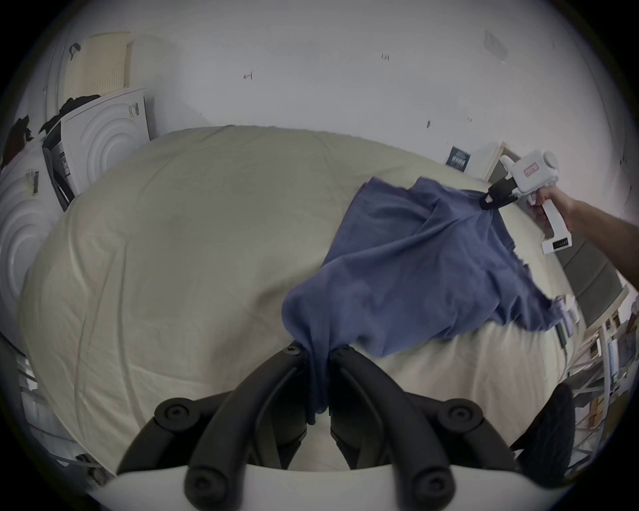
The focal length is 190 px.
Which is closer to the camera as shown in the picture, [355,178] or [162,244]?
[162,244]

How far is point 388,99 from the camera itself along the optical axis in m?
0.693

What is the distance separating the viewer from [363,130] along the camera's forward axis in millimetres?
831

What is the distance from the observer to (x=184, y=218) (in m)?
0.258

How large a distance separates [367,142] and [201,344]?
0.933 metres

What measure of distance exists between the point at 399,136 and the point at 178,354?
1177mm

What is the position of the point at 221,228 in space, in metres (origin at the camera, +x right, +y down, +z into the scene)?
(-0.147, -0.042, 0.256)

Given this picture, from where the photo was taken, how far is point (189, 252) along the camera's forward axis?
0.725 feet

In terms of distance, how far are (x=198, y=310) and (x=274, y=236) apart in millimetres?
141

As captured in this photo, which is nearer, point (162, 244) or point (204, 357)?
point (204, 357)

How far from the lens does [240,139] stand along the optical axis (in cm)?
54.9

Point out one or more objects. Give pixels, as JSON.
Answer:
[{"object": "shirt", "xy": [407, 269]}]

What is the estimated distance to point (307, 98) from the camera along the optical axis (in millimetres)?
716

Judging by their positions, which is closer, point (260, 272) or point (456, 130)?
point (260, 272)

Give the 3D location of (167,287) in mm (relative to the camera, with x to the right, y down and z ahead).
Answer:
(-188, 39, 182)

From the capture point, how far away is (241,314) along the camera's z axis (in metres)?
0.184

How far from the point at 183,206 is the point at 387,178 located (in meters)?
0.476

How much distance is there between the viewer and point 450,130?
0.762 metres
